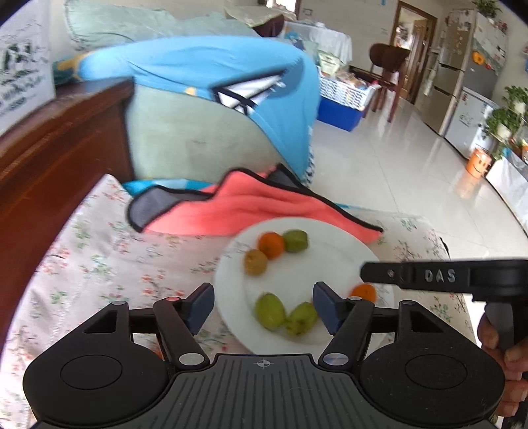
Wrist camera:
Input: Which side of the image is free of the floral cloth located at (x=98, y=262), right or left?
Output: right
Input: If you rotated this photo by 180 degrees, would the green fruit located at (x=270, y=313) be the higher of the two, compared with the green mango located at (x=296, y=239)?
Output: yes
